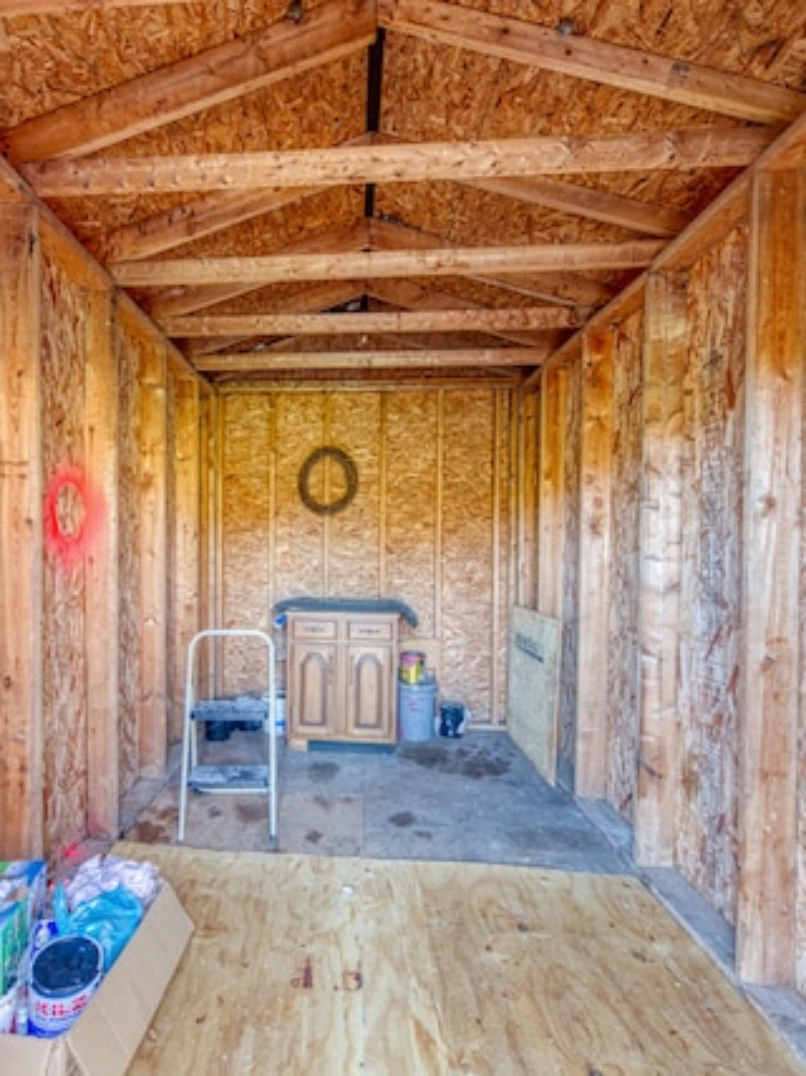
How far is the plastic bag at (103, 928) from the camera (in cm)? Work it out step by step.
Edge pixels: (145, 905), (103, 960)
Physical size ≈ 22.5 cm
Size in the image = √((145 - 103)² + (960 - 905)²) = 69 px
Focal length ≈ 590 px
Distance = focal length × physical size / size in the image = 590 × 22.5 / 69 = 192.4 cm
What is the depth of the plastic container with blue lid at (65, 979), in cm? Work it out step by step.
Edge pixels: (60, 936), (60, 1034)
Physical size ≈ 26.7 cm
Size in the image = 1034 - 936 = 98 px
Distance = focal length × physical size / size in the image = 590 × 26.7 / 98 = 160.7 cm
